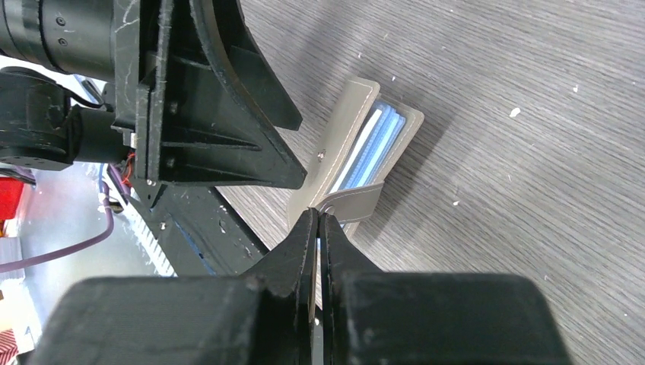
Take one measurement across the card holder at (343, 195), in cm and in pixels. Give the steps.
Physical size: about 4.6 cm
Edge pixels: (316, 146), (384, 179)
Size in the image = sqrt((384 - 316)^2 + (179 - 146)^2) = 76 px
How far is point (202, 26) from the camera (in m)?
0.12
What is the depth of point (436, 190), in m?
0.21
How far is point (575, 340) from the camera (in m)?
0.17
